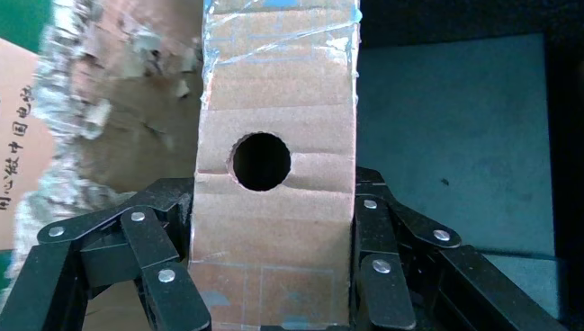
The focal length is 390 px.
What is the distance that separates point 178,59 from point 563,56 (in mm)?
347

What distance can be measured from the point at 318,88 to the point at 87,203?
106 mm

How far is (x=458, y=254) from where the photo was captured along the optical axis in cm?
10.8

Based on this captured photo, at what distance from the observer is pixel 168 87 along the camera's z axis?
0.199 m

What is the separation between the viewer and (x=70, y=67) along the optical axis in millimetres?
143

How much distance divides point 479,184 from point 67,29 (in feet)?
1.012

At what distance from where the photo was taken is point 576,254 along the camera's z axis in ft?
1.225

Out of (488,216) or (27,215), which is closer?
(27,215)

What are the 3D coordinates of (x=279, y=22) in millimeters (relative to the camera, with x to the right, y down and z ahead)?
(-4, -48, 130)

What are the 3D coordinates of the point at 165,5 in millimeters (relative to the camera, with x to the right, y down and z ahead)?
(-65, -82, 193)

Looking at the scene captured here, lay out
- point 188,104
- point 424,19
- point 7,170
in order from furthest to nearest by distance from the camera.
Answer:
point 7,170 → point 424,19 → point 188,104

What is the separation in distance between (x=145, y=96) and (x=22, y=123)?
0.717 m

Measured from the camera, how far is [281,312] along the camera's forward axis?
0.124 m

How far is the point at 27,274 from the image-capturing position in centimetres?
8.8

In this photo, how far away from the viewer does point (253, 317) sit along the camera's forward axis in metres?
0.124

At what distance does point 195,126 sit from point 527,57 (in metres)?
0.271

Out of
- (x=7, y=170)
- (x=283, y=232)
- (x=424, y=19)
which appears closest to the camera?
(x=283, y=232)

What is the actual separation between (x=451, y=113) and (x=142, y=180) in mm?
260

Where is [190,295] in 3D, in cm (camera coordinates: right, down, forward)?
(-2.2, 2.8, 8.4)

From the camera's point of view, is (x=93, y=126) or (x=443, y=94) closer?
(x=93, y=126)

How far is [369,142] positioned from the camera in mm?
355

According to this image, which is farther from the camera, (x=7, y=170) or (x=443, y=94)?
(x=7, y=170)

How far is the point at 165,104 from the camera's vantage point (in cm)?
19.7
